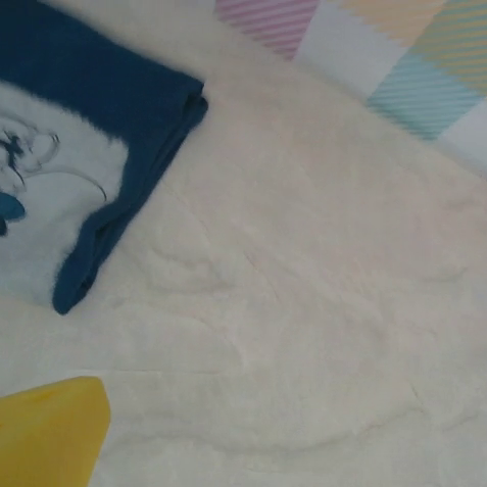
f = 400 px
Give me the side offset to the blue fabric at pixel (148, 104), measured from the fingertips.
Left: 0.126 m.

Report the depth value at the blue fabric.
0.323 m.

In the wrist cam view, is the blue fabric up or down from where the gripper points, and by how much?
Up: 0.034 m.

